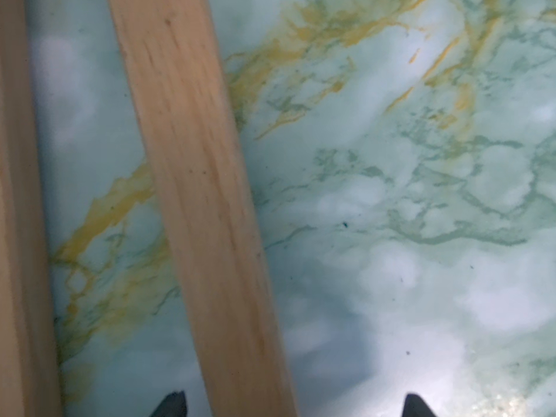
In the real scene, point 113,297 and point 484,67 are separated by 11.3cm, point to point.
Point 511,406 lies at roughly 10.9cm from the camera.
From where the picture was taken, point 0,329 is about 9.1cm away.
Weighing point 122,268 against point 163,31 for camera distance, the nearer is point 163,31.
Point 549,244 is at a depth of 10.4cm.
Looking through the camera, point 484,67 is about 10.0cm away.
The estimated distance from point 0,329 to point 549,244 is 13.6cm.
